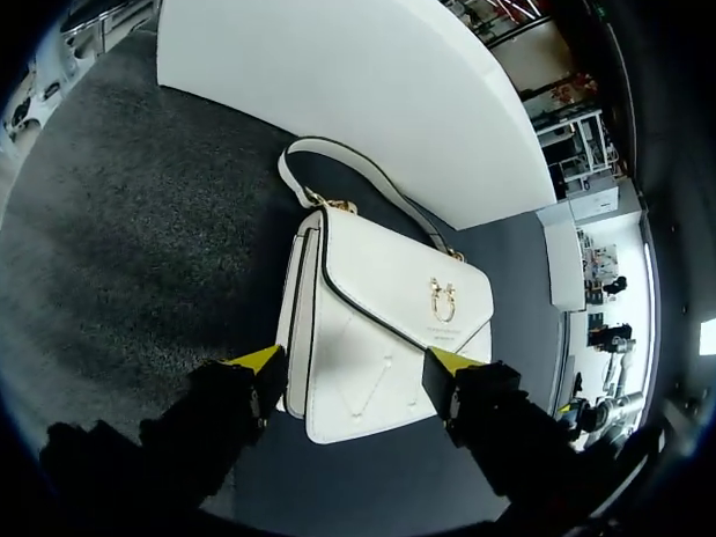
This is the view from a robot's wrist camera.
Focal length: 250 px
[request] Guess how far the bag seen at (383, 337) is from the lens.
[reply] 137 millimetres.
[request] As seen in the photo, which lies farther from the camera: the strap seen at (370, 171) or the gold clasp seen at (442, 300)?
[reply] The strap.
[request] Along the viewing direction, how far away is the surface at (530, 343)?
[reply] 493 millimetres.
